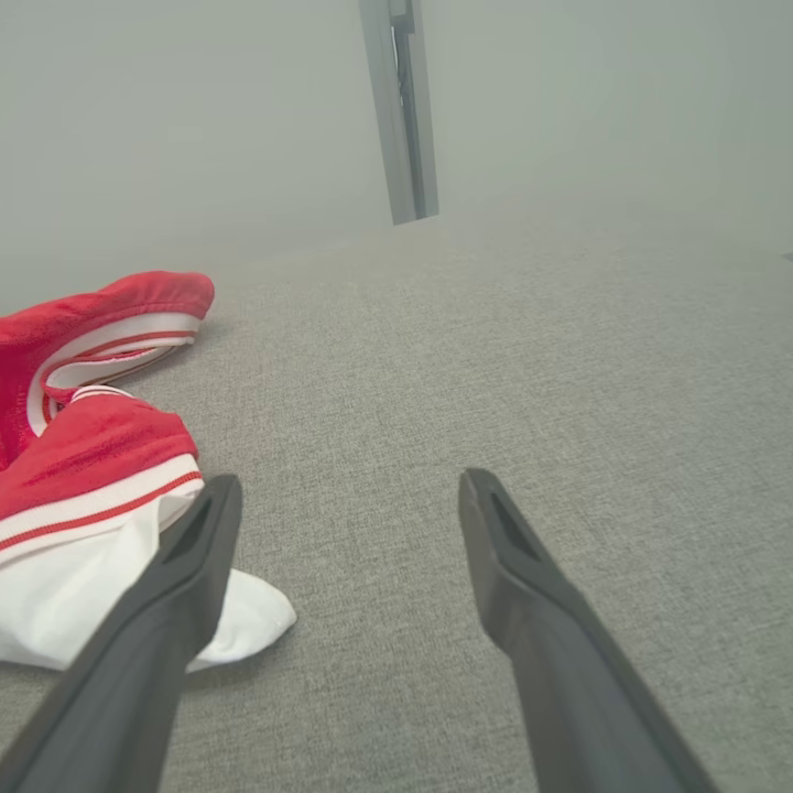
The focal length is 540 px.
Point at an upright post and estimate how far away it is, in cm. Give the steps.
Position in the image: (399, 110)
Opposite edges: (376, 112), (428, 106)
Span in the image = sqrt((428 - 376)^2 + (112 - 106)^2) = 52 px
Physical span: about 6.5 cm
Distance = focal length * physical span / span in the image = 540 * 6.5 / 52 = 67.5 cm
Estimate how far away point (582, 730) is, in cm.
6.0
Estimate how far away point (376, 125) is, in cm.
66.6
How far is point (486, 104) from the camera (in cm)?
66.6
